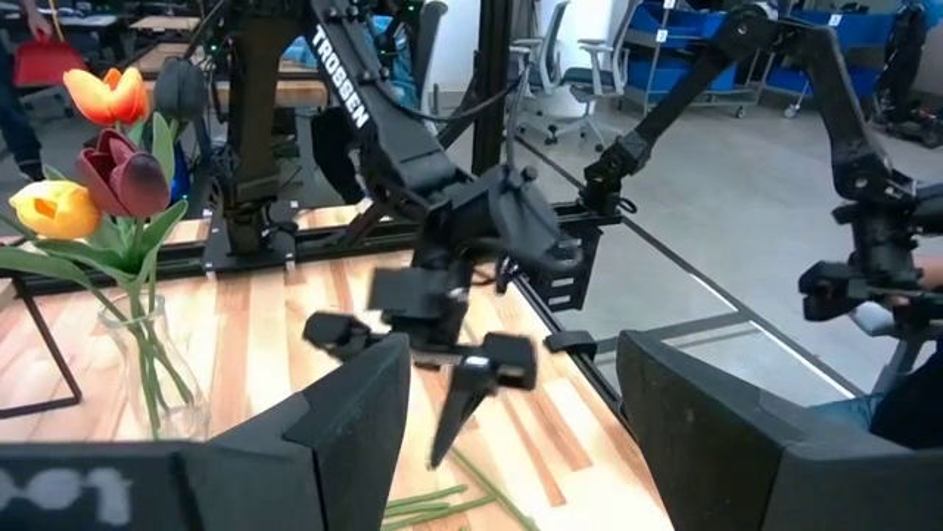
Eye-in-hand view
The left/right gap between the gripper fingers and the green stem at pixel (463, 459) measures 2.2 centimetres left.
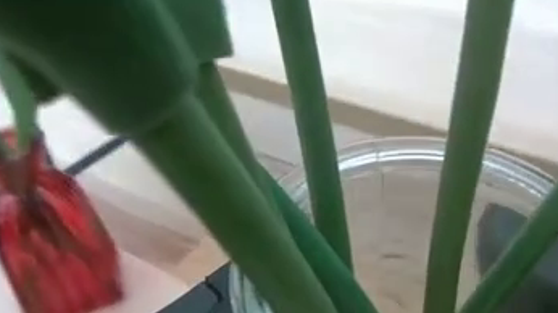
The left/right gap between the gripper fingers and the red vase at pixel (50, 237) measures 17.0 centimetres left.
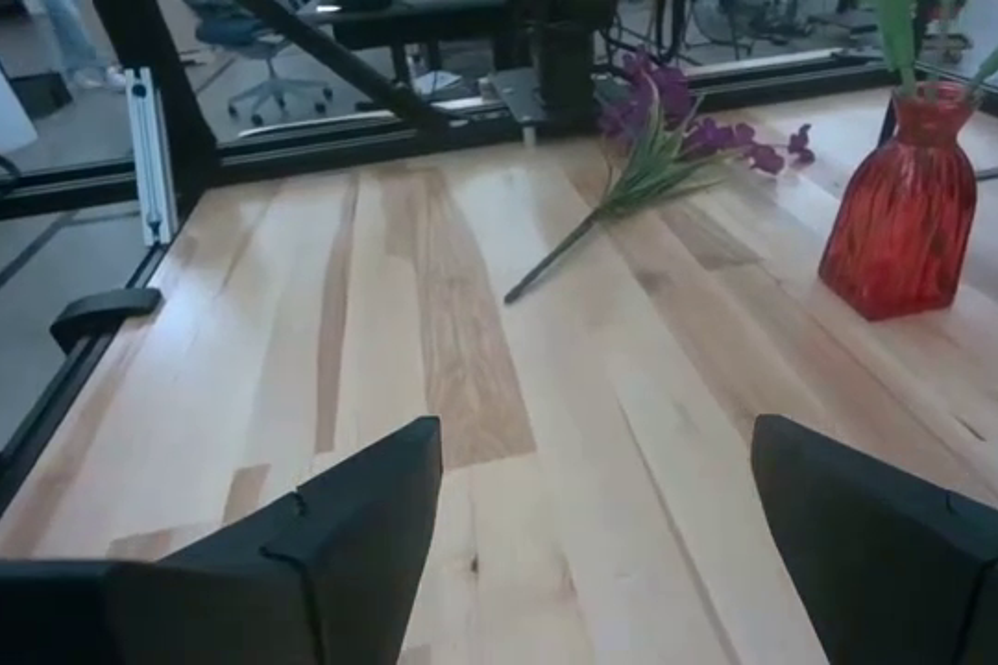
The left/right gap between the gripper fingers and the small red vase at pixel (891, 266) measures 16.9 centimetres right.
